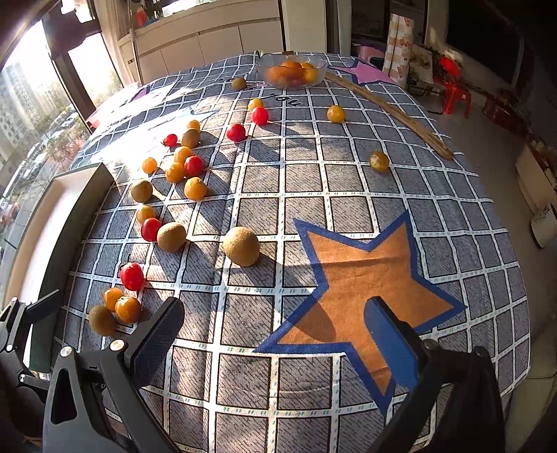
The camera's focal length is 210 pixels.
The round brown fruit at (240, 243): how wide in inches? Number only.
1.1

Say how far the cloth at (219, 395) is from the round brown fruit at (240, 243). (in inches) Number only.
4.2

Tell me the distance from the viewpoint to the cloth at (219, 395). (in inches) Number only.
4.3

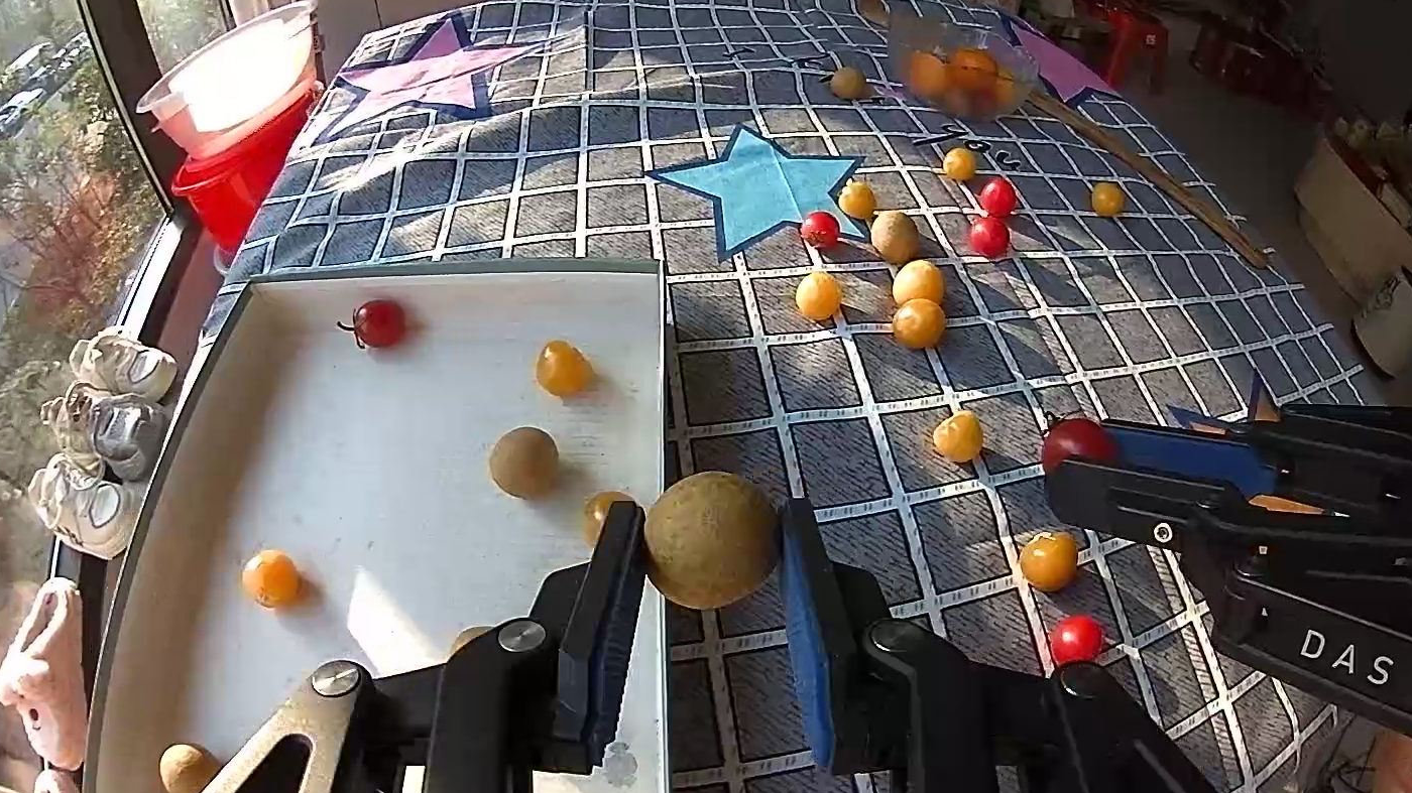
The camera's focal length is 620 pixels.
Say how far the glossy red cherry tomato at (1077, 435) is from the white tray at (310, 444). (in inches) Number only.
11.1

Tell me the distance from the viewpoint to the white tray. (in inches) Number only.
8.8

